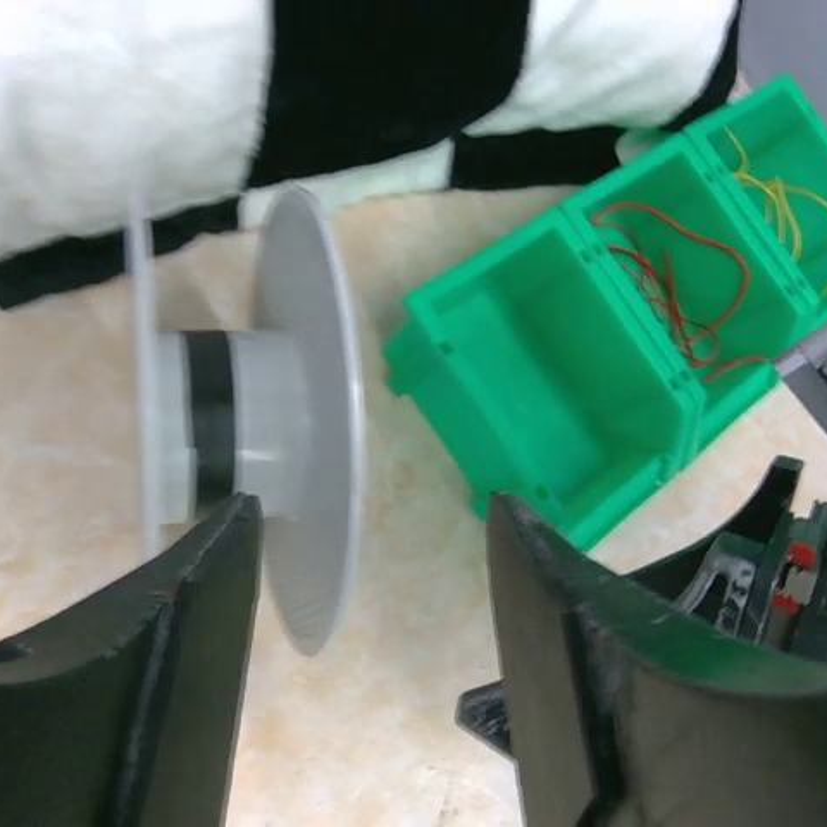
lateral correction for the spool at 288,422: left 3.5cm
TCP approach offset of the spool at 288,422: 11.0cm
